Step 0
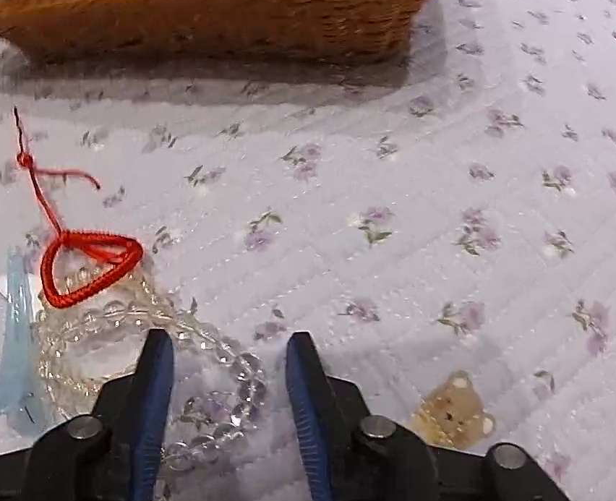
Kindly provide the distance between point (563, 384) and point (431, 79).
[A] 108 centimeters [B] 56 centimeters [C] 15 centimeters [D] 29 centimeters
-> [C] 15 centimeters
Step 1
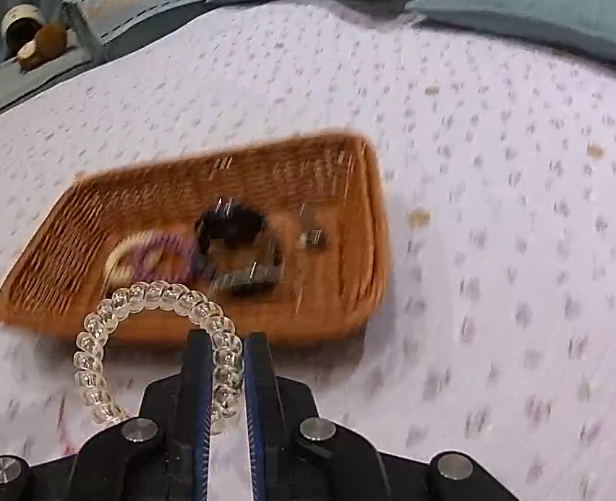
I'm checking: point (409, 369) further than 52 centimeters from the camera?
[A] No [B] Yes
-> [A] No
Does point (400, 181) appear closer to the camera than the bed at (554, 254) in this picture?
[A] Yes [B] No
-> [B] No
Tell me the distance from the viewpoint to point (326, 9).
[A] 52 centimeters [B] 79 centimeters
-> [B] 79 centimeters
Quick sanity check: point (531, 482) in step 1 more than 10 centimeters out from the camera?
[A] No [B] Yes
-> [B] Yes
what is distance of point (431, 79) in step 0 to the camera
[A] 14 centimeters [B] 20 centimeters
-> [B] 20 centimeters
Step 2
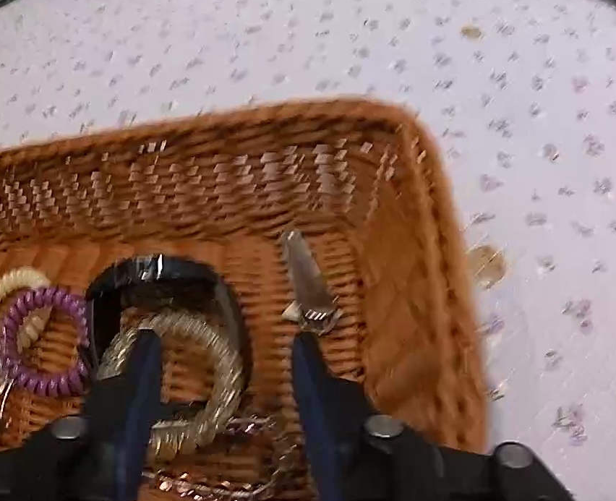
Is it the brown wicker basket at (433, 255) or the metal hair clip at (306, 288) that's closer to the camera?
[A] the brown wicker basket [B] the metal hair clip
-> [A] the brown wicker basket
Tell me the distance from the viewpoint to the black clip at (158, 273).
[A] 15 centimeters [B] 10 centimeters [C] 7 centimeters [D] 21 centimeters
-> [A] 15 centimeters
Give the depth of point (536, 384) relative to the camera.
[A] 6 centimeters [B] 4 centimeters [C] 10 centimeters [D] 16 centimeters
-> [D] 16 centimeters
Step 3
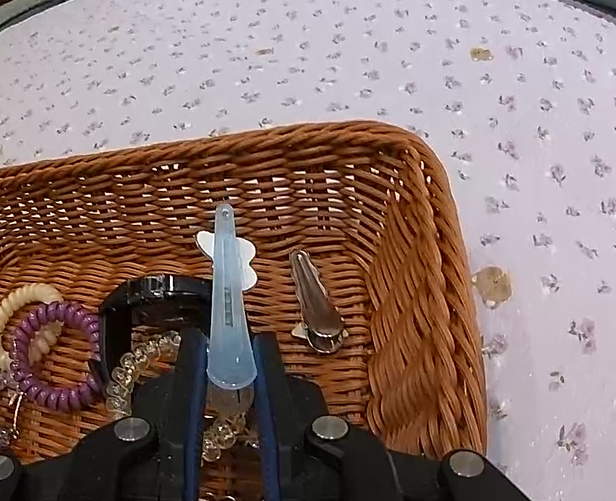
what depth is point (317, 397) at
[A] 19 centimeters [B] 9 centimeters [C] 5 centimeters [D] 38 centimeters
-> [B] 9 centimeters
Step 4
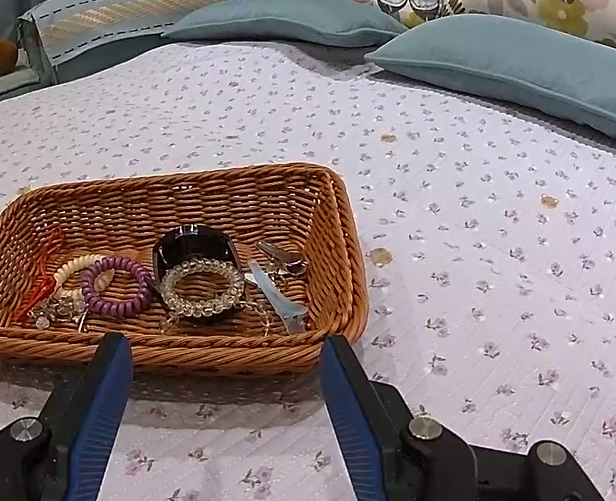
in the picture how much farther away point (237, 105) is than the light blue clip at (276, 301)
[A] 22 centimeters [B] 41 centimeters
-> [B] 41 centimeters
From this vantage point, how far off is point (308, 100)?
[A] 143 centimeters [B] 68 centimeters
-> [B] 68 centimeters
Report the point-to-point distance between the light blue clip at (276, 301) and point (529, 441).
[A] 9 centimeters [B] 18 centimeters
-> [B] 18 centimeters
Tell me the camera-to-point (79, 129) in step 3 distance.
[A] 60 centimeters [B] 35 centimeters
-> [B] 35 centimeters
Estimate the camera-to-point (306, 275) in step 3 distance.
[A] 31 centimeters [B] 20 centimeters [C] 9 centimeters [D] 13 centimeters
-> [B] 20 centimeters
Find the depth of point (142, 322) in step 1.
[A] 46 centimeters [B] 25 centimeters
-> [B] 25 centimeters
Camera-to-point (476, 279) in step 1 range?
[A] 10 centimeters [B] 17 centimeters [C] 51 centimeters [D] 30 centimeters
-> [D] 30 centimeters
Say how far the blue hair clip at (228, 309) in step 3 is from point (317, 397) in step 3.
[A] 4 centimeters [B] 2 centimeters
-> [A] 4 centimeters
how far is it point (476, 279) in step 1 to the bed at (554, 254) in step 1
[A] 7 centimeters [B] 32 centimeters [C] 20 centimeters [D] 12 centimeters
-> [A] 7 centimeters
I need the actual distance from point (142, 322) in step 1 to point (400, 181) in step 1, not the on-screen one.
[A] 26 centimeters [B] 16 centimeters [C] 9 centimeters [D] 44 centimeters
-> [A] 26 centimeters
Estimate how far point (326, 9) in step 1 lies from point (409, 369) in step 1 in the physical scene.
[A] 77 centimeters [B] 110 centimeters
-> [A] 77 centimeters
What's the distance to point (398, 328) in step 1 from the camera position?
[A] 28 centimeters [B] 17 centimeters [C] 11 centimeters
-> [A] 28 centimeters
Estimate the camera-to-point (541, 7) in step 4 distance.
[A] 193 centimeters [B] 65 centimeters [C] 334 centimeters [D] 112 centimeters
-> [B] 65 centimeters
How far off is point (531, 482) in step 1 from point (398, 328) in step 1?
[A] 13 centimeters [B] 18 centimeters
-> [A] 13 centimeters
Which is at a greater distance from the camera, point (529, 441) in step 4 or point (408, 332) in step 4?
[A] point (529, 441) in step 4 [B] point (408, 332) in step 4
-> [B] point (408, 332) in step 4
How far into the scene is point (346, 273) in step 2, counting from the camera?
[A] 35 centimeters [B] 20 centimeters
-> [B] 20 centimeters
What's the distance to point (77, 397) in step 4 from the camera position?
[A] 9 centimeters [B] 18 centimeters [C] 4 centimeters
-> [A] 9 centimeters
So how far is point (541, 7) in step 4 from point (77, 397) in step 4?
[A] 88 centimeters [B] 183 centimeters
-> [A] 88 centimeters
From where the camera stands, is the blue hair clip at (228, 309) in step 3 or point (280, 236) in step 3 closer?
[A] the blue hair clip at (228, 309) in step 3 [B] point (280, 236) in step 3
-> [A] the blue hair clip at (228, 309) in step 3
